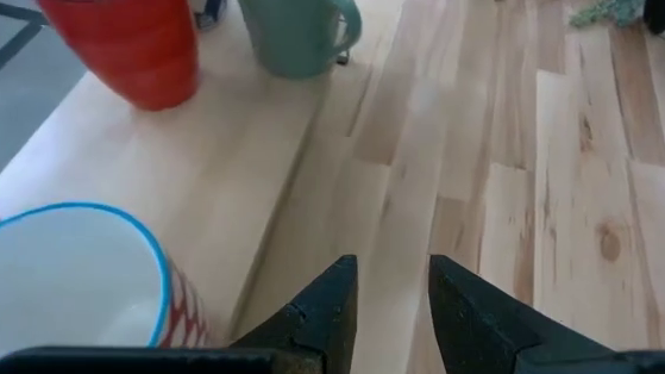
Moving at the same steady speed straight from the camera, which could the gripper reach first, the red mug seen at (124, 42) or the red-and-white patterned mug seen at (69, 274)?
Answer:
the red-and-white patterned mug
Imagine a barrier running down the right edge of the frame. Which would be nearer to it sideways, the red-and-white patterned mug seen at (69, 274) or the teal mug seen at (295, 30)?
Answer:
the teal mug
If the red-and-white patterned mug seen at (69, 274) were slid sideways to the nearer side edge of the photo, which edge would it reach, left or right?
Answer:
left
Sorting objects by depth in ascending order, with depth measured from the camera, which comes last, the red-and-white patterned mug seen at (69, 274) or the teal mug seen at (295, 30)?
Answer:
the teal mug
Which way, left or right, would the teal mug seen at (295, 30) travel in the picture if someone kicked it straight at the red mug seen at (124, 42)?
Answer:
left
